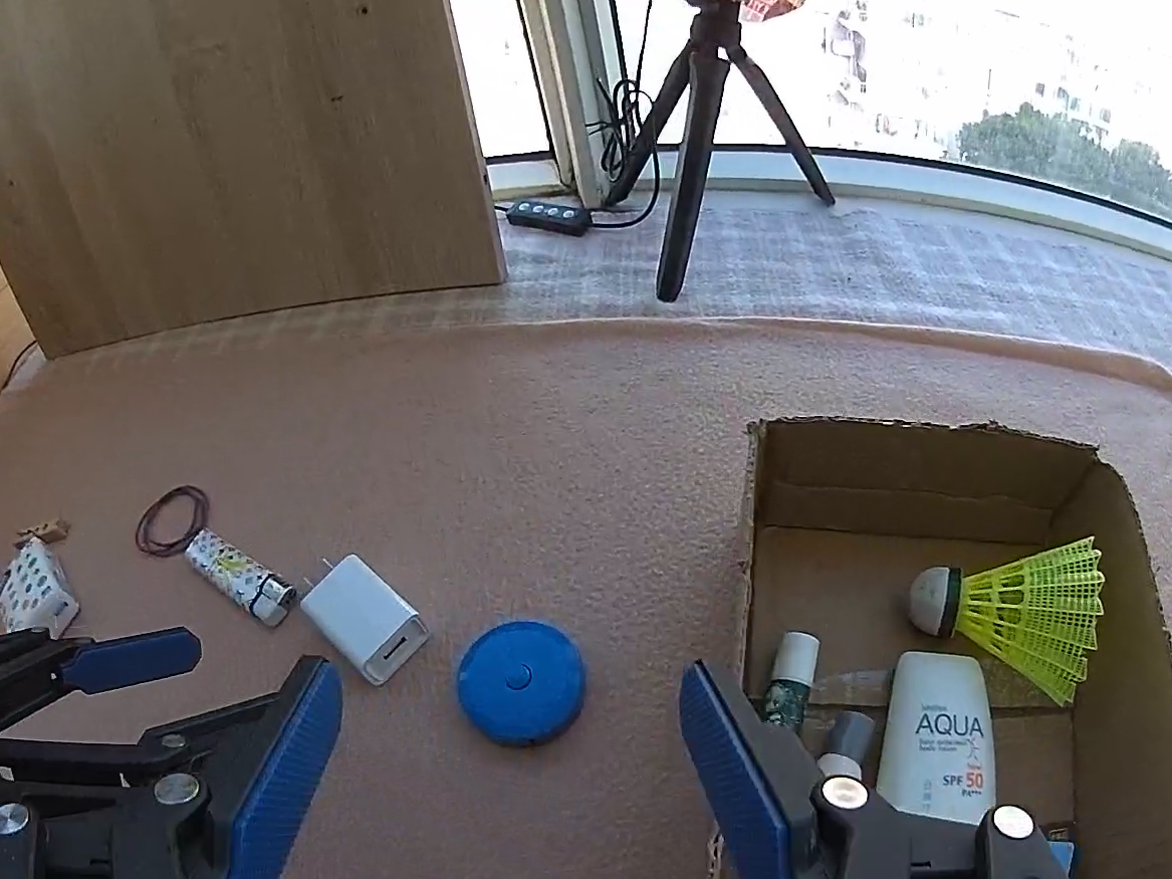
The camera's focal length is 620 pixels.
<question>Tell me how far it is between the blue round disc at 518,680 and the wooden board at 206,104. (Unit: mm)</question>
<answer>~430 mm</answer>
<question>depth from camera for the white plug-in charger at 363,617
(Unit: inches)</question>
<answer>~9.8 in</answer>
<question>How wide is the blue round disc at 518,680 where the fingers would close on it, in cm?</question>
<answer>~4.9 cm</answer>
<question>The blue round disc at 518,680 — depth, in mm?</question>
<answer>~230 mm</answer>
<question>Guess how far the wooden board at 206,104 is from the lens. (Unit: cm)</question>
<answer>~33.7 cm</answer>
